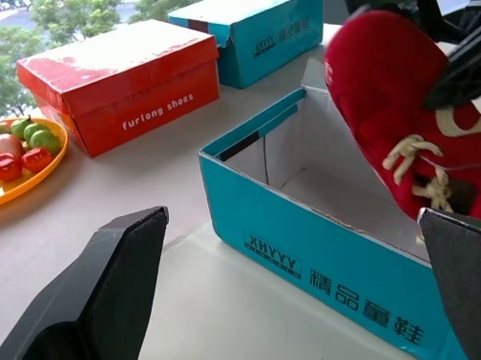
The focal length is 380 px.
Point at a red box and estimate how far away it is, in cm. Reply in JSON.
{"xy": [114, 86], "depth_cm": 43.7}
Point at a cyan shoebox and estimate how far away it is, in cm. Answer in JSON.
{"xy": [266, 22], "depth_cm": 54.9}
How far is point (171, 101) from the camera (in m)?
0.497
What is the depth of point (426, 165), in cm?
21.2
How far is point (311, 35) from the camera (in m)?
0.643
